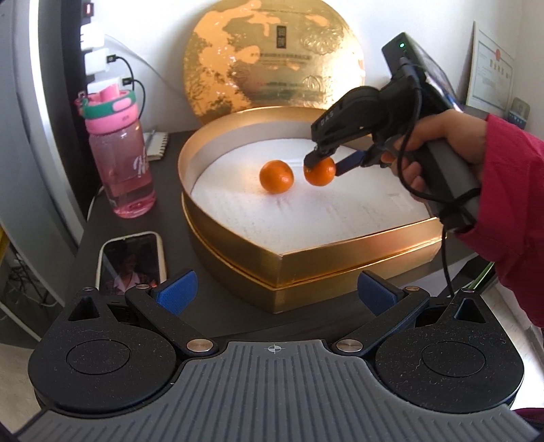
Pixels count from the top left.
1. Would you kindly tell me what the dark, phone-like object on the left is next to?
A pink bottle
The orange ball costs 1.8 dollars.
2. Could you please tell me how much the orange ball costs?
The orange ball costs 1.8 dollars.
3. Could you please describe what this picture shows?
A person in a red sleeve holds a black handheld device over a round, gold-rimmed container with two orange balls, while a gripper with blue pads is visible at the bottom.
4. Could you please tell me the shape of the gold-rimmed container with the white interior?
Round
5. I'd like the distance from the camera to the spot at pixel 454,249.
301 millimetres.
